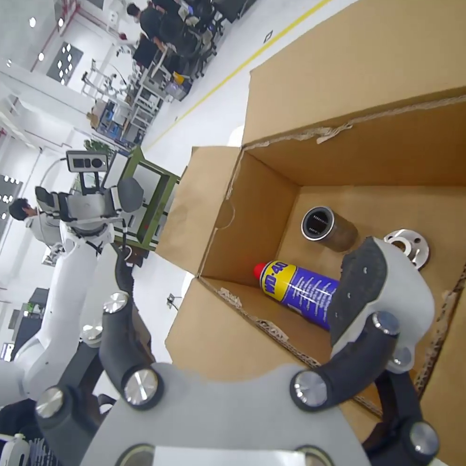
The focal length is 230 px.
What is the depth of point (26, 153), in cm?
501.2
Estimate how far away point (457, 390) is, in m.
0.112
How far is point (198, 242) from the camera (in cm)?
38.6
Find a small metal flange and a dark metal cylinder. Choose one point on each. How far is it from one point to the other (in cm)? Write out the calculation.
Small metal flange: at (409, 245), depth ~ 26.6 cm
Dark metal cylinder: at (330, 227), depth ~ 30.3 cm
Difference in the image plane ~ 8.8 cm
Depth difference = 30.3 - 26.6 = 3.7 cm
Straight-line distance = sqrt(difference in the image plane**2 + depth difference**2) = sqrt(8.8**2 + 3.7**2) = 9.5 cm
